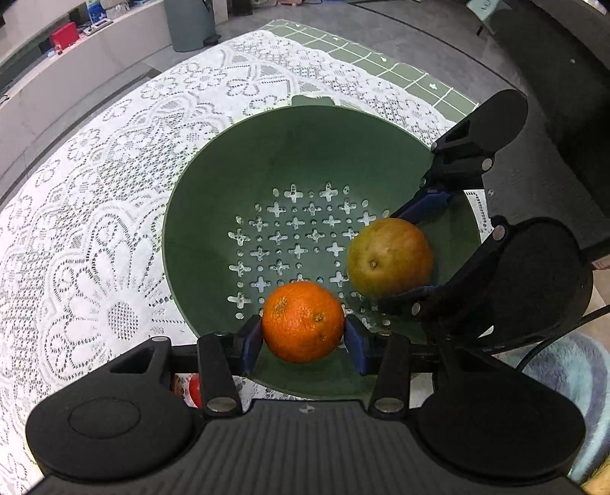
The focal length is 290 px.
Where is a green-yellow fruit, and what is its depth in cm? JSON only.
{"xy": [390, 258], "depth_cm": 16.7}
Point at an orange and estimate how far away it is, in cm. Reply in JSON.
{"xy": [301, 315], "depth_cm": 13.3}
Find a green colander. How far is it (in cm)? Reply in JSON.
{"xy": [267, 208], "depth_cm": 25.1}
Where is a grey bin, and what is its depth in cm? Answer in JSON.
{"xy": [191, 24], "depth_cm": 98.8}
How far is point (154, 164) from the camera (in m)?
0.273
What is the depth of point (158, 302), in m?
0.214
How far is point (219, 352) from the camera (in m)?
0.089
